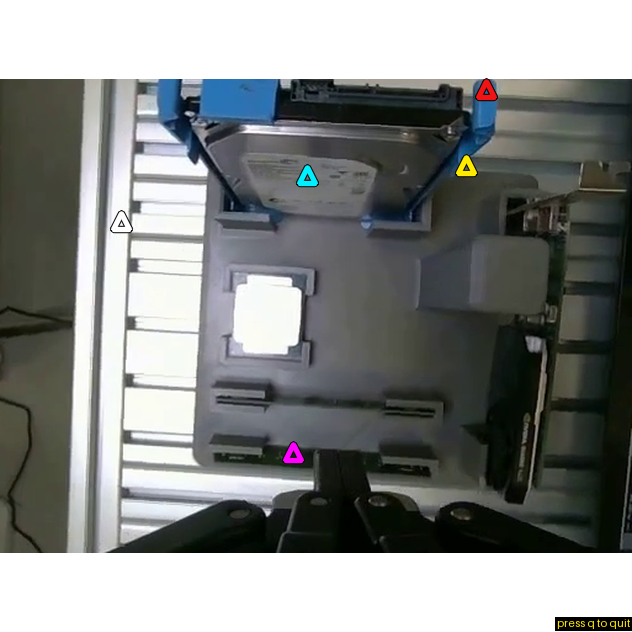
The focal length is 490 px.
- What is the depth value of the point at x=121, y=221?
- 32.8 centimeters
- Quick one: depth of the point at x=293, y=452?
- 31.8 centimeters
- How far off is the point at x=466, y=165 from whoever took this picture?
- 32.4 centimeters
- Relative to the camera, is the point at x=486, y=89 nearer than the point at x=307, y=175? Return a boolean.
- True
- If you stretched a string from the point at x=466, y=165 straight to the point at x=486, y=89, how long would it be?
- 17.2 centimeters
